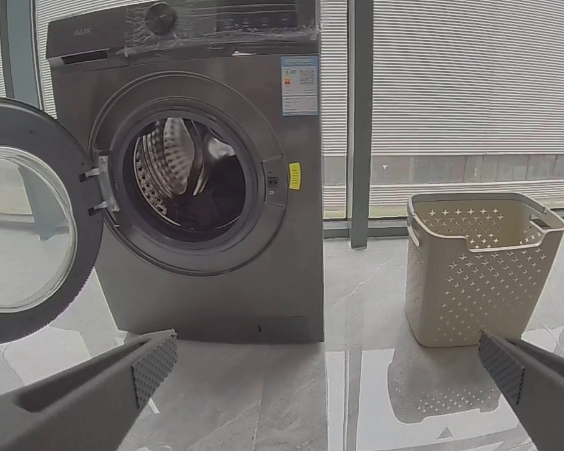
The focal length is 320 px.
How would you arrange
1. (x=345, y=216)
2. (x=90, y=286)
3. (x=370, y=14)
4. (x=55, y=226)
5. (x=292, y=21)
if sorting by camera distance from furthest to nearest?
(x=345, y=216)
(x=90, y=286)
(x=370, y=14)
(x=55, y=226)
(x=292, y=21)

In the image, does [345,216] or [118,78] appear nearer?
[118,78]

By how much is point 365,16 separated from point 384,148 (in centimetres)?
50.8

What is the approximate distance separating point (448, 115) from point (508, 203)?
486mm

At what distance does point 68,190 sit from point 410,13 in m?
1.177

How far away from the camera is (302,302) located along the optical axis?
0.783 m

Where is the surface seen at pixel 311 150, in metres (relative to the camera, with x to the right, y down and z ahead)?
(0.056, -0.143, 0.608)

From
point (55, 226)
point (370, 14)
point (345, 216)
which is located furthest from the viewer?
point (345, 216)

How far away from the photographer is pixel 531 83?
3.323 feet

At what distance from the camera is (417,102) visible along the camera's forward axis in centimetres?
110.3

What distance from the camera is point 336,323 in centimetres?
92.5

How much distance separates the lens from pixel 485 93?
1.059 m

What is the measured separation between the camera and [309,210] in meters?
0.668

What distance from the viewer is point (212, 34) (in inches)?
20.28

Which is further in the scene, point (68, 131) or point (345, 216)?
point (345, 216)

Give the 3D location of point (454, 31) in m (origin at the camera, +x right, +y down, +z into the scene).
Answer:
(0.633, -0.708, 0.954)

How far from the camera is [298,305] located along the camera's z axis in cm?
78.8

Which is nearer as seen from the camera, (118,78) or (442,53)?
(118,78)

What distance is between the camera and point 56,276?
572 mm

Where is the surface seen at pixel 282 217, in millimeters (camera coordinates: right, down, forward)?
(0, -17, 683)

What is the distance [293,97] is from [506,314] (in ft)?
2.440

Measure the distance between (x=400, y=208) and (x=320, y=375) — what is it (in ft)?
2.707

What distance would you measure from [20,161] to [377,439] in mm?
869
